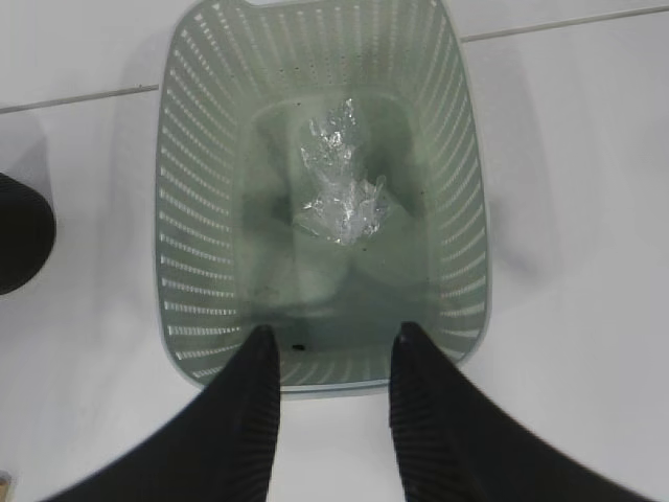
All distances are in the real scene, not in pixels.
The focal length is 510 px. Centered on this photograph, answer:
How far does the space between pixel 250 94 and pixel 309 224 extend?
0.11 m

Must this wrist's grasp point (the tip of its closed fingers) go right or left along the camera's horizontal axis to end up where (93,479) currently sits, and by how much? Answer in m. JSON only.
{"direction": "left", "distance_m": 0.029}

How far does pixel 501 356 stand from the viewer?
0.980 feet

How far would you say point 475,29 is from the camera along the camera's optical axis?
0.36 metres

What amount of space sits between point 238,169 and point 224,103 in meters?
0.04

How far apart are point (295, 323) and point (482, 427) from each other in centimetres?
24.3

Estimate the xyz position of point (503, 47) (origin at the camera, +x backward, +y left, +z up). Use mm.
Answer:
(-349, -112, 124)

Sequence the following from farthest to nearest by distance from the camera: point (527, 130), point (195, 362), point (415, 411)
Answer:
1. point (527, 130)
2. point (195, 362)
3. point (415, 411)

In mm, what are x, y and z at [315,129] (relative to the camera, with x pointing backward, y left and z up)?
(-284, 12, 57)

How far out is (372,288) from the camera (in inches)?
12.40

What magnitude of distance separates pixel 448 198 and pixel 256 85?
5.84 inches

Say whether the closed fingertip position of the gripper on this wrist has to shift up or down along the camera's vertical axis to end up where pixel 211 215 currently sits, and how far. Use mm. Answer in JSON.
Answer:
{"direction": "up", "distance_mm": 35}

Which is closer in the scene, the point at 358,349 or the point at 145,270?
the point at 358,349

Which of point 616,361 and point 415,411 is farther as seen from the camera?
point 616,361

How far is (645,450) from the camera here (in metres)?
0.28

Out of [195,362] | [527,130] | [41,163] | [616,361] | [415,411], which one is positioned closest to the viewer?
[415,411]

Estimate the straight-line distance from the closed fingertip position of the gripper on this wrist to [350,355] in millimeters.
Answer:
187

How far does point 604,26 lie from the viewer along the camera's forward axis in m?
0.34

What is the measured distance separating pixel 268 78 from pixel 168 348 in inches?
7.64

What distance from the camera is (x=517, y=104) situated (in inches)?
13.29

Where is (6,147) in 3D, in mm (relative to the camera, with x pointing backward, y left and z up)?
(-371, 237, 60)

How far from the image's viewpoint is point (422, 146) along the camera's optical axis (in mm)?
331

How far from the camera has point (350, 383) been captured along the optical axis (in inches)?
8.71

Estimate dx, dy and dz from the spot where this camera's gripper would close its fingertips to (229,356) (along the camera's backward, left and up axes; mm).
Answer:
(-156, 57, -42)

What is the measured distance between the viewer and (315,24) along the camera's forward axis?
0.30 m

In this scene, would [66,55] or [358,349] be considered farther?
[66,55]

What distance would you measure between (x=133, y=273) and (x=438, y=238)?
0.20m
